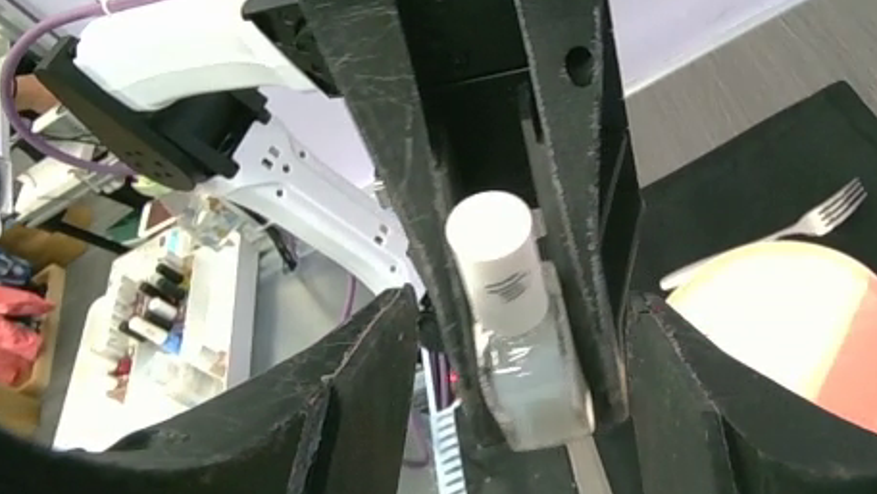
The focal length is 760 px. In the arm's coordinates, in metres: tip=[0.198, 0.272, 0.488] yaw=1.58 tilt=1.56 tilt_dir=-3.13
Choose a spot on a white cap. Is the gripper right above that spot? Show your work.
White cap: pixel (493, 241)
Going straight down, the gripper lands at: (517, 303)
Offset right in the picture ≈ 0.002 m
Offset up in the picture ≈ 0.004 m
Picture right, in the arm's axes = (cos(yaw), sin(yaw)) = (cos(1.58), sin(1.58)) = (-0.009, 1.000)
Picture up, in the arm's axes = (-sin(yaw), cos(yaw)) = (-1.000, -0.009)
Move = offset right × picture right + offset up × picture up = 0.002 × (-0.009, 1.000) + 0.004 × (-1.000, -0.009) = (-0.004, 0.002) m
New position = tip + move = (0.198, 0.272) + (-0.004, 0.002) = (0.194, 0.274) m
Distance to move = √((-0.004)² + 0.002²) = 0.004 m
Lined up (within 0.02 m)? 0.004 < 0.02, so yes
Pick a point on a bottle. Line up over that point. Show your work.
Bottle: pixel (535, 391)
Going straight down, the gripper lands at: (517, 303)
Offset right in the picture ≈ -0.007 m, after correcting for the viewing angle (in raw pixels, the point is right of the landing spot)
Offset up in the picture ≈ -0.008 m
Picture right, in the arm's axes = (cos(yaw), sin(yaw)) = (cos(1.58), sin(1.58)) = (-0.009, 1.000)
Picture up, in the arm's axes = (-sin(yaw), cos(yaw)) = (-1.000, -0.009)
Move = offset right × picture right + offset up × picture up = -0.007 × (-0.009, 1.000) + (-0.008) × (-1.000, -0.009) = (0.008, -0.007) m
New position = tip + move = (0.198, 0.272) + (0.008, -0.007) = (0.206, 0.265) m
Distance to move = √(0.008² + (-0.007)²) = 0.011 m
Lined up before the move (within 0.02 m)? 0.011 < 0.02, so yes
